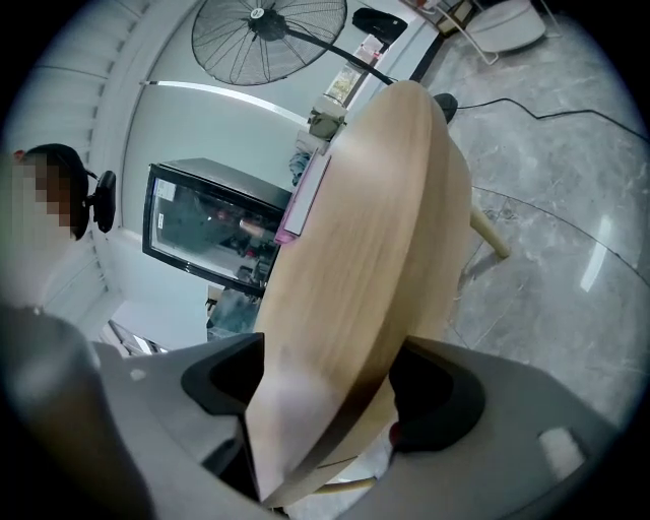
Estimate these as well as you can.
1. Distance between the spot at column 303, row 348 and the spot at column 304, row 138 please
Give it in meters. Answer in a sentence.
The segment joining the spot at column 303, row 348 and the spot at column 304, row 138 has a length of 1.298 meters.
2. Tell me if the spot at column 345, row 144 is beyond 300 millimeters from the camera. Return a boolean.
False
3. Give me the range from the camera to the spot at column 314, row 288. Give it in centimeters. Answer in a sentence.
The spot at column 314, row 288 appears at a camera distance of 10.8 centimeters.
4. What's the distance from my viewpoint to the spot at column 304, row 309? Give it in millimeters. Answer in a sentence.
In camera coordinates, the spot at column 304, row 309 has a depth of 113 millimeters.
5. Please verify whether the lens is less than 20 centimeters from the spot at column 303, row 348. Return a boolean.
True
